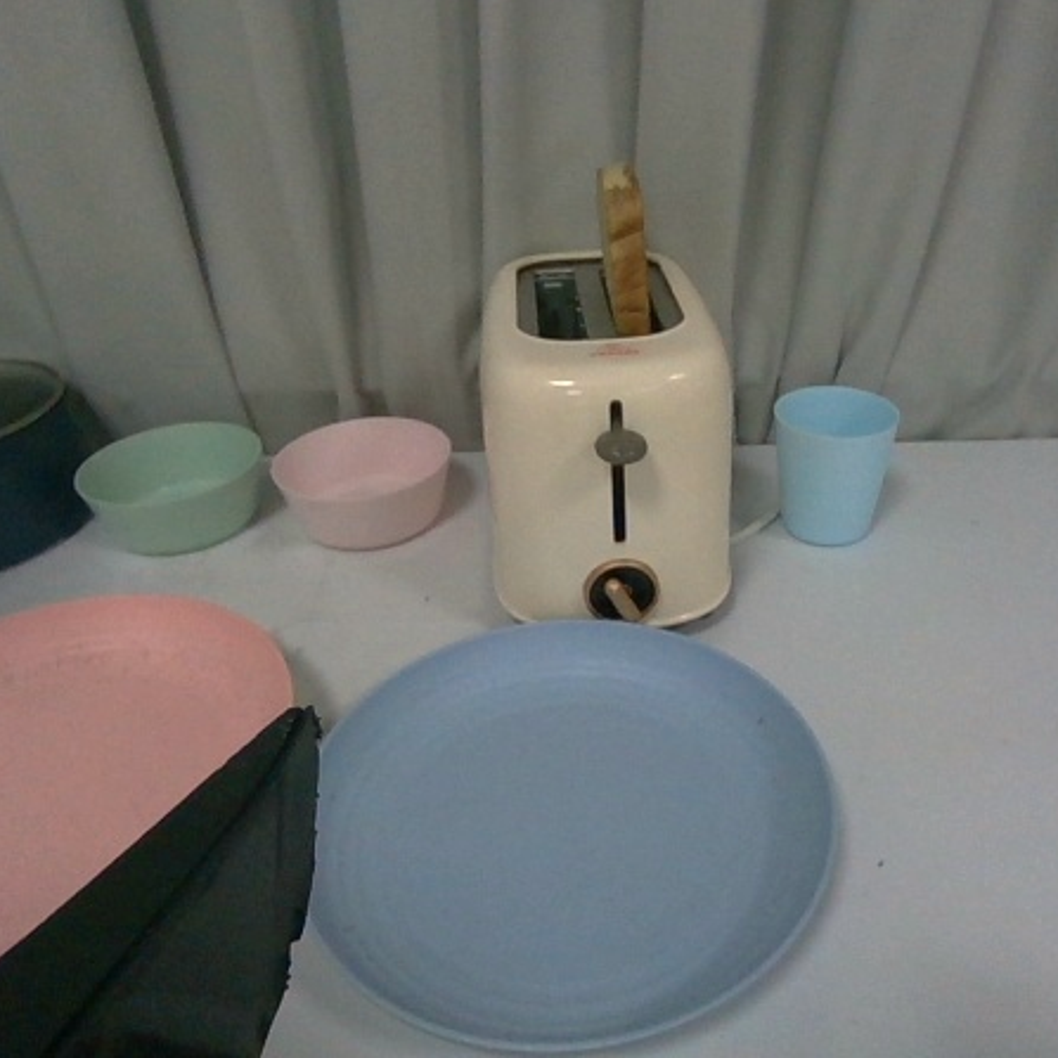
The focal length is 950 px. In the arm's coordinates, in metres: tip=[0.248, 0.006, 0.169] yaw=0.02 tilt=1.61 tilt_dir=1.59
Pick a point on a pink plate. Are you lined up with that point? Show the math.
Pink plate: at (31, 772)
Where the gripper would land if lowered vertically: below the image
Error right in the image ≈ -0.278 m
Error up in the image ≈ 0.252 m
Image right, in the arm's axes = (cos(yaw), sin(yaw)) = (cos(0.02), sin(0.02)) = (1.000, 0.020)
Image up, in the arm's axes = (-sin(yaw), cos(yaw)) = (-0.020, 1.000)
Move = error right × image right + error up × image up = -0.278 × (1.000, 0.020) + 0.252 × (-0.020, 1.000) = (-0.283, 0.246) m
Target = tip + move = (0.248, 0.006) + (-0.283, 0.246) = (-0.035, 0.252) m
Length of the move = √((-0.283)² + 0.246²) = 0.375 m
Lined up (within 0.02 m)? 0.375 ≥ 0.02, so no
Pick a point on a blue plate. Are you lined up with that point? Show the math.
Blue plate: at (566, 834)
Where the gripper would land if lowered vertically: below the image
Error right in the image ≈ -0.026 m
Error up in the image ≈ 0.213 m
Image right, in the arm's axes = (cos(yaw), sin(yaw)) = (cos(0.02), sin(0.02)) = (1.000, 0.020)
Image up, in the arm's axes = (-sin(yaw), cos(yaw)) = (-0.020, 1.000)
Move = error right × image right + error up × image up = -0.026 × (1.000, 0.020) + 0.213 × (-0.020, 1.000) = (-0.030, 0.212) m
Target = tip + move = (0.248, 0.006) + (-0.030, 0.212) = (0.218, 0.218) m
Length of the move = √((-0.030)² + 0.212²) = 0.214 m
Lined up (within 0.02 m)? 0.214 ≥ 0.02, so no
